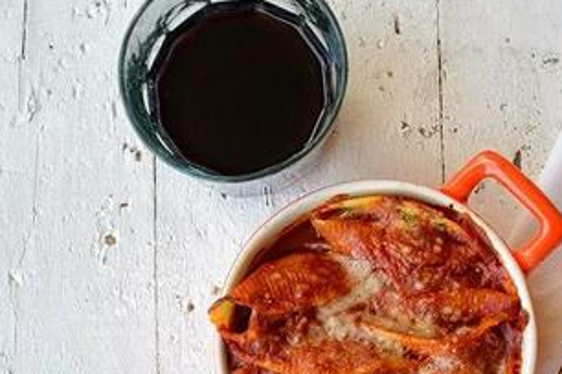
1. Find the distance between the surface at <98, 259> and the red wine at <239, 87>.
around 91 millimeters
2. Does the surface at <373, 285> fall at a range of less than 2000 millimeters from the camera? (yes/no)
yes
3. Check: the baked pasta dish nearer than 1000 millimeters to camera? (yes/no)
yes
